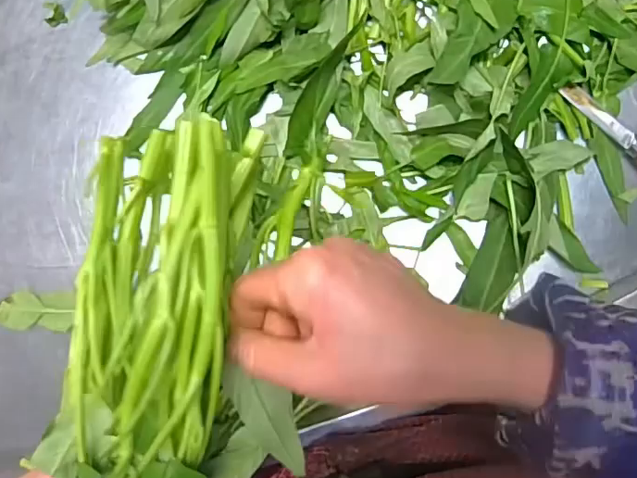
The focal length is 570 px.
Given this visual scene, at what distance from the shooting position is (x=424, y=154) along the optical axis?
1.425 ft

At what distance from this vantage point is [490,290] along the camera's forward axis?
1.450ft

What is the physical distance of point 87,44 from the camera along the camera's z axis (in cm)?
46.2

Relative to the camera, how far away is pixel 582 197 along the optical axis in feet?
1.463

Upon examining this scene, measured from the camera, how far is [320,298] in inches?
9.10

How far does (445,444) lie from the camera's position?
361 mm

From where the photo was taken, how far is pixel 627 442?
219mm

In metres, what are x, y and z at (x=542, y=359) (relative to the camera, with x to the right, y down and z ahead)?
(0.099, 0.049, 0.230)

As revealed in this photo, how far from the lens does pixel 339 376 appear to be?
22.8 centimetres

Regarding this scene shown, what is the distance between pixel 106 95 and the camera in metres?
0.460
